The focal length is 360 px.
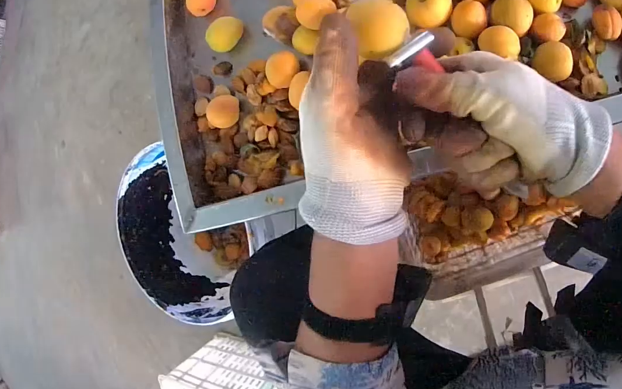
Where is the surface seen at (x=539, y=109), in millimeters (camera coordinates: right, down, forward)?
(123, -45, 161)

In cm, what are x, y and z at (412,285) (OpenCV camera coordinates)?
(8.3, 7.8, 28.8)

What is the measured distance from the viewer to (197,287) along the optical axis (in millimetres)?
714

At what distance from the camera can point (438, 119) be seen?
0.677 feet

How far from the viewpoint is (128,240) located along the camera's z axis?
626mm

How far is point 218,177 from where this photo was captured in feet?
1.376

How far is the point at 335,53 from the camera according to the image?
18.9cm

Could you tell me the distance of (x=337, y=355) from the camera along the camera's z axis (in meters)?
0.255

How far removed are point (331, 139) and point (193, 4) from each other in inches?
13.50

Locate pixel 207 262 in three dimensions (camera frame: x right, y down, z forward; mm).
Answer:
(-232, 151, 759)

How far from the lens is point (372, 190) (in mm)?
209

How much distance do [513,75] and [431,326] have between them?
749 mm

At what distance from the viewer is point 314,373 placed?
0.858ft

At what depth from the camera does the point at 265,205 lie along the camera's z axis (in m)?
0.357
